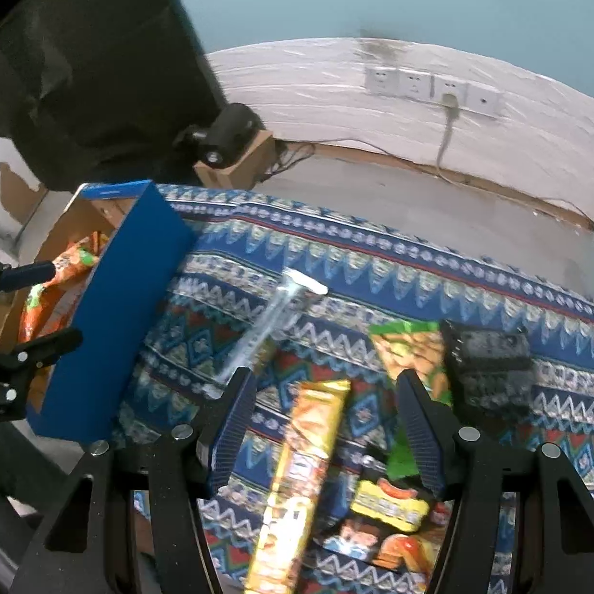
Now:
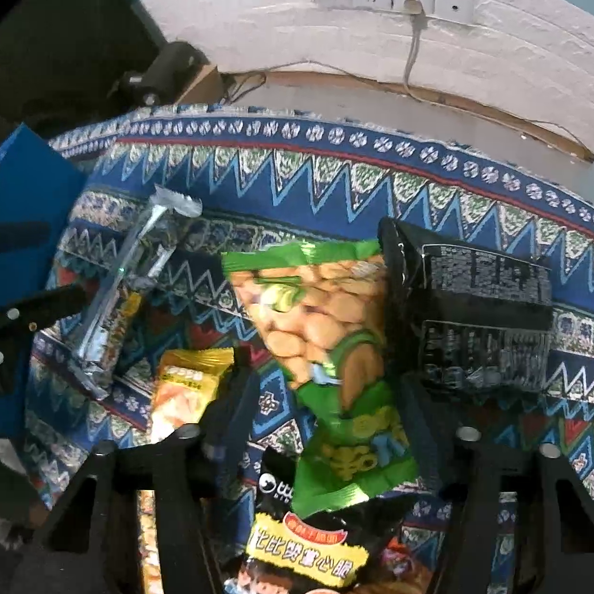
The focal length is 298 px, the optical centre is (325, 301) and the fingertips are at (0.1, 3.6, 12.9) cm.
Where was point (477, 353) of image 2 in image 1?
[495, 388]
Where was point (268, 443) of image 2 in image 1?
[364, 440]
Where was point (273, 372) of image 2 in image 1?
[369, 396]
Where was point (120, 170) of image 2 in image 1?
[244, 243]
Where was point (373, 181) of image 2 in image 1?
[434, 284]
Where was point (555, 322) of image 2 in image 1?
[537, 368]
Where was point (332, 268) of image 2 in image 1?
[419, 335]
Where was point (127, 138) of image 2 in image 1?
[249, 218]
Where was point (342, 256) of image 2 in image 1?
[422, 329]
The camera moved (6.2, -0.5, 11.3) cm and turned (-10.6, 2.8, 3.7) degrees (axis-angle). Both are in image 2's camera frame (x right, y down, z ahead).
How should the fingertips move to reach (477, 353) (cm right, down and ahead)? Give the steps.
Same point in image 1: (495, 388)
Lens distortion: too large to triangulate
Depth: about 11.9 cm
Right of the camera: about 6.8 cm
Down from the camera: about 2.3 cm
Offset = (right, down, depth) - fingertips = (6.8, 2.3, 11.9) - (0.1, 3.6, 12.9) = (6.7, -1.3, -1.0) cm
Would the fingertips close on that exact spot? no
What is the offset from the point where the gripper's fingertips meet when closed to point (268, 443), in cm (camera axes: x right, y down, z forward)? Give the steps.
Same point in image 1: (364, 440)
Lens distortion: too large to triangulate
Depth: about 15.9 cm
Right of the camera: about -3.3 cm
Down from the camera: about 8.3 cm
Offset = (right, down, depth) - fingertips = (-3.3, 8.3, 15.9) - (0.1, 3.6, 12.9) = (-3.4, 4.7, 3.0) cm
Would the fingertips close on that exact spot? no
